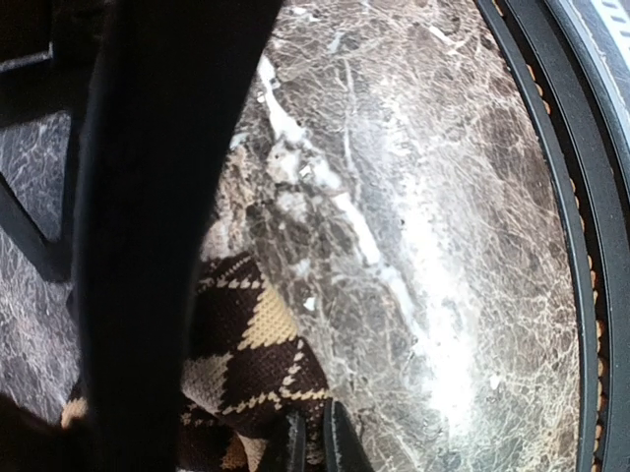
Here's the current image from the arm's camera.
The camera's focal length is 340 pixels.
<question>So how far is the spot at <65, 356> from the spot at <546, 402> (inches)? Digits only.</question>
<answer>7.3</answer>
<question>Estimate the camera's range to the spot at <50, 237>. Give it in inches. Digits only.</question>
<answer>4.2</answer>
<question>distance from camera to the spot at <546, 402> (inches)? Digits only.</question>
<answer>3.8</answer>
